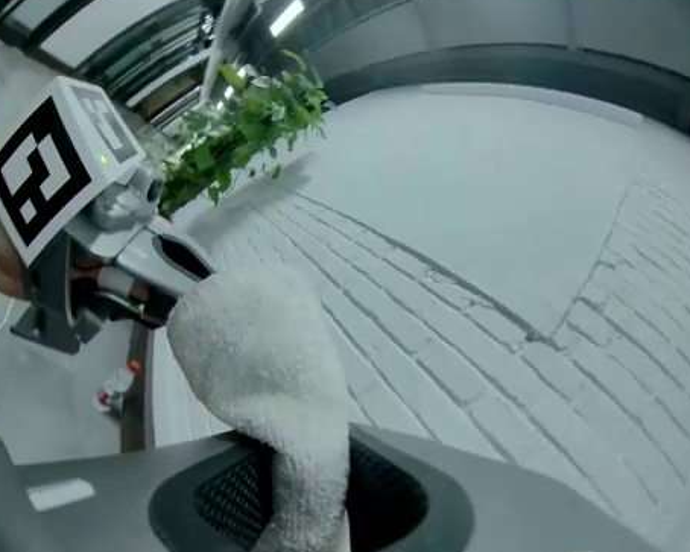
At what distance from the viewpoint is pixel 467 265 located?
471 mm

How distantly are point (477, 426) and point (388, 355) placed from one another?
0.190m

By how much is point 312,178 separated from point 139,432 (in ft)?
3.965

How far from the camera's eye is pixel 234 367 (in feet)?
0.256

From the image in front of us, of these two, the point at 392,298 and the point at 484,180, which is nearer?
the point at 392,298

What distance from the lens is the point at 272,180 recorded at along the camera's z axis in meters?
1.349

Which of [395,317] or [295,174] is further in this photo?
[295,174]

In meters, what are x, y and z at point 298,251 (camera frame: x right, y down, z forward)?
(-0.146, -0.079, 0.723)

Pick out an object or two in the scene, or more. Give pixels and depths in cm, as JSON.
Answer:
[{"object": "cloth", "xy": [277, 387], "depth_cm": 7.8}]

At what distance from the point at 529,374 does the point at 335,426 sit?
14.90 inches

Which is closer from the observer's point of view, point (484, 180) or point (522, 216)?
point (522, 216)

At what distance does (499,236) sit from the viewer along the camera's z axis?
1.610ft

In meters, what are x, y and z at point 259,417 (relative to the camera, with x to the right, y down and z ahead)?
(-0.032, 0.053, 0.073)

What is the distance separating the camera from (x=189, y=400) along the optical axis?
1.506ft

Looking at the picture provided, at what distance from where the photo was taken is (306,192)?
1.014 m

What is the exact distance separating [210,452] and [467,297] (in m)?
0.465

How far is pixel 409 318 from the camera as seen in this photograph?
1.437ft

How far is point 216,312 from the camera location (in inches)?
3.17
